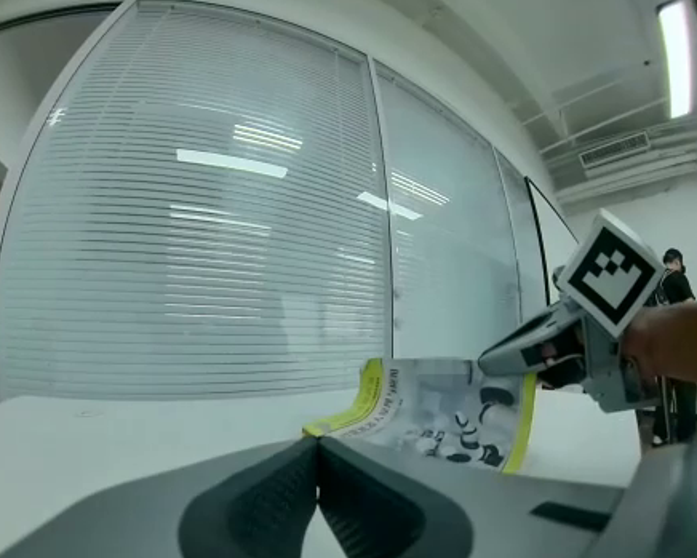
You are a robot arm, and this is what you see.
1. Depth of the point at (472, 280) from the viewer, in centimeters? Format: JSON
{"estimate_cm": 106.6}
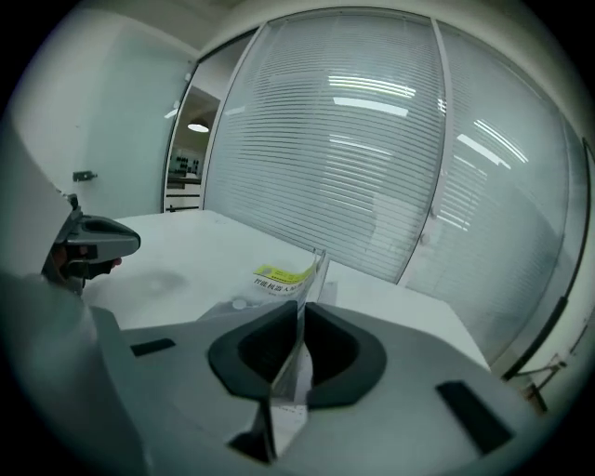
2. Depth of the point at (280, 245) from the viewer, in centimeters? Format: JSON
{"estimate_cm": 50.3}
